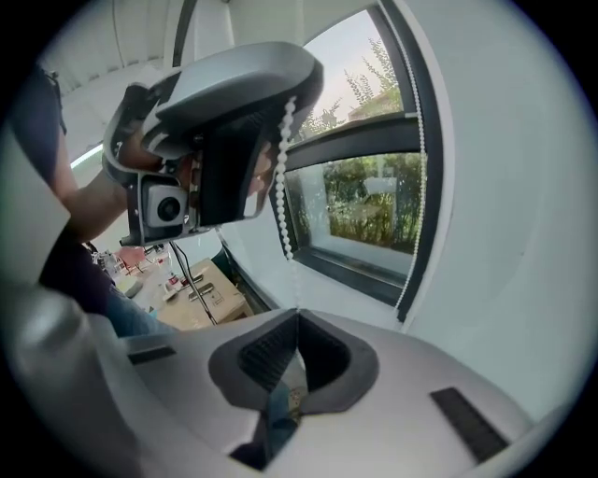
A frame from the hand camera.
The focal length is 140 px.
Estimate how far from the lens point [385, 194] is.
526 mm
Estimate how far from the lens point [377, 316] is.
491 mm
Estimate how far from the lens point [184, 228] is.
111 mm
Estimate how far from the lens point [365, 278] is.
639 mm
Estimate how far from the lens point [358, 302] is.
566 mm
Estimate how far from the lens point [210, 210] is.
111 mm
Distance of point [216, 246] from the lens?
1349 mm
